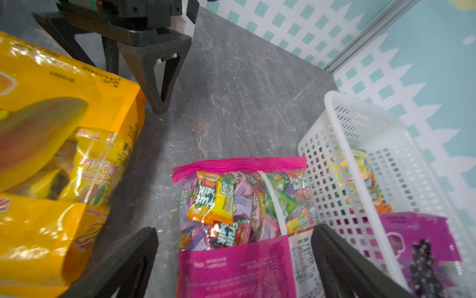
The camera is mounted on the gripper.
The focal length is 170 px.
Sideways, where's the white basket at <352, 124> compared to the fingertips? About 23.1 cm right, I think.
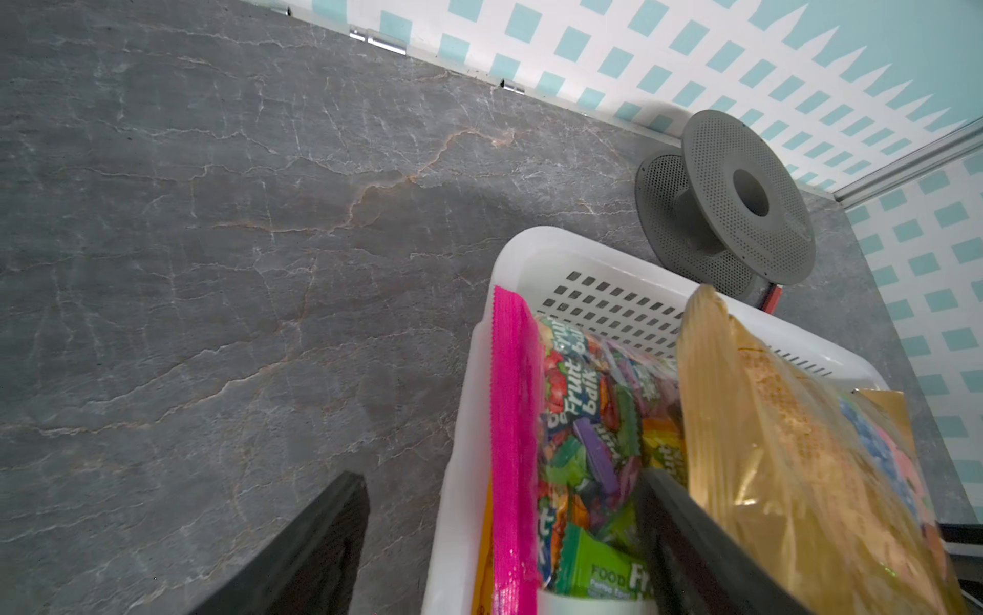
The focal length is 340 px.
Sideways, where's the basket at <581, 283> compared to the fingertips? About 5.2 cm right, I think.
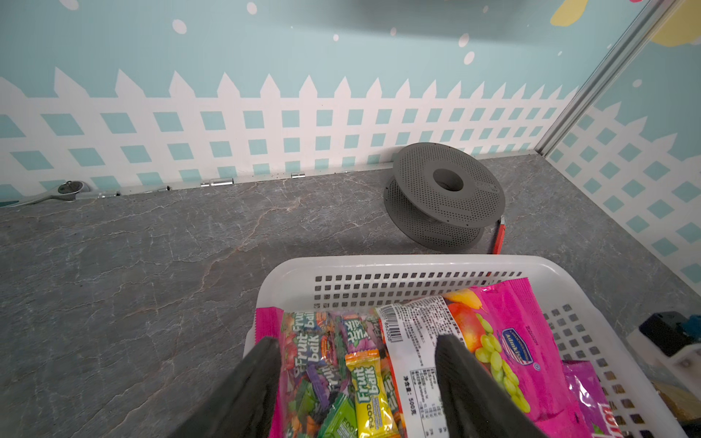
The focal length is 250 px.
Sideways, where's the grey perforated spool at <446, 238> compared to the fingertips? About 16.2 cm right, I think.
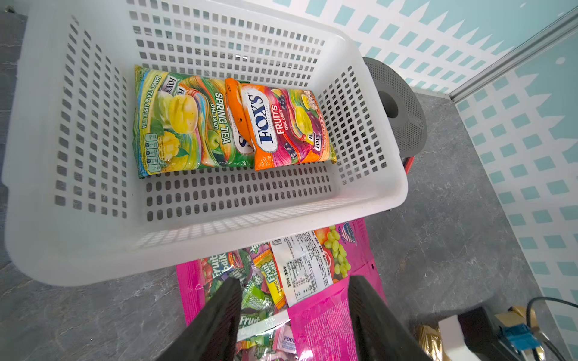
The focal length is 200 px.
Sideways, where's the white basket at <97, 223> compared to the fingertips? About 15.7 cm left, I think.
